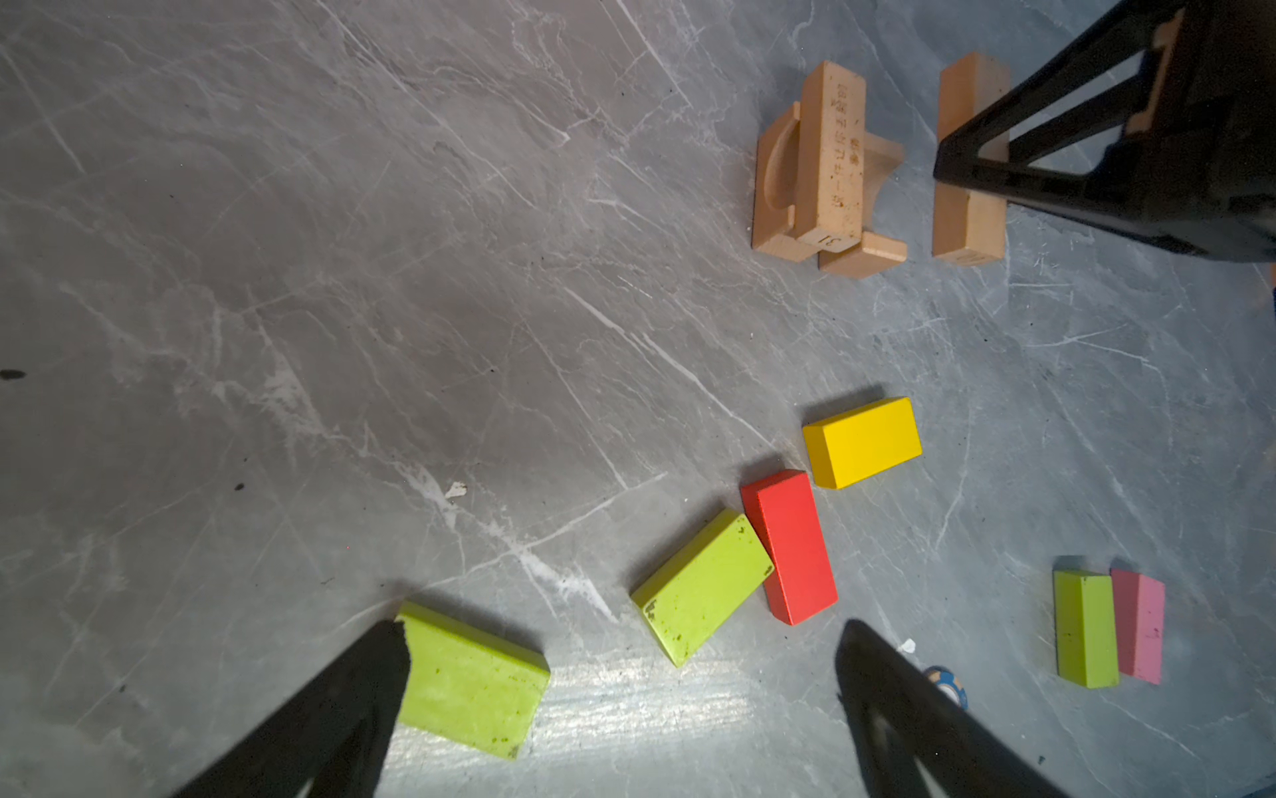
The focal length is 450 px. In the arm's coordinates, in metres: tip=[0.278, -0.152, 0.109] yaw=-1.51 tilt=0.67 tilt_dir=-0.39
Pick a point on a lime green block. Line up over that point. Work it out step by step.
Lime green block: at (476, 679)
Where the gripper would land: (540, 551)
Error right in the image: about -0.024 m
Error up in the image: about -0.038 m
Image right, in the arm's axes = (cos(yaw), sin(yaw)) = (cos(-1.51), sin(-1.51)) = (0.061, -0.998)
Image up, in the arm's axes = (-sin(yaw), cos(yaw)) = (0.998, 0.061)
Move = error right * image right + error up * image up = -0.024 * (0.061, -0.998) + (-0.038) * (0.998, 0.061) = (-0.039, 0.022) m
Goal = tip + move = (0.278, -0.152) + (-0.039, 0.022) = (0.239, -0.130) m
Length of the move = sqrt((-0.039)^2 + 0.022^2) = 0.045 m
Lined up before the move (within 0.02 m)? 0.045 >= 0.02, so no
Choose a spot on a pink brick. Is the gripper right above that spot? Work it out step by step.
Pink brick: at (1136, 591)
Where the gripper would land: (540, 551)
Error right in the image: about 0.380 m
Error up in the image: about -0.045 m
Image right, in the arm's axes = (cos(yaw), sin(yaw)) = (cos(-1.51), sin(-1.51)) = (0.061, -0.998)
Image up, in the arm's axes = (-sin(yaw), cos(yaw)) = (0.998, 0.061)
Move = error right * image right + error up * image up = 0.380 * (0.061, -0.998) + (-0.045) * (0.998, 0.061) = (-0.022, -0.382) m
Goal = tip + move = (0.278, -0.152) + (-0.022, -0.382) = (0.256, -0.534) m
Length of the move = sqrt((-0.022)^2 + (-0.382)^2) = 0.383 m
Lined up (within 0.02 m)? 0.383 >= 0.02, so no
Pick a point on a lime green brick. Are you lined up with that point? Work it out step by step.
Lime green brick: at (1083, 591)
Where the gripper would land: (540, 551)
Error right in the image: about 0.325 m
Error up in the image: about -0.040 m
Image right, in the arm's axes = (cos(yaw), sin(yaw)) = (cos(-1.51), sin(-1.51)) = (0.061, -0.998)
Image up, in the arm's axes = (-sin(yaw), cos(yaw)) = (0.998, 0.061)
Move = error right * image right + error up * image up = 0.325 * (0.061, -0.998) + (-0.040) * (0.998, 0.061) = (-0.020, -0.327) m
Goal = tip + move = (0.278, -0.152) + (-0.020, -0.327) = (0.258, -0.479) m
Length of the move = sqrt((-0.020)^2 + (-0.327)^2) = 0.328 m
Lined up (within 0.02 m)? 0.328 >= 0.02, so no
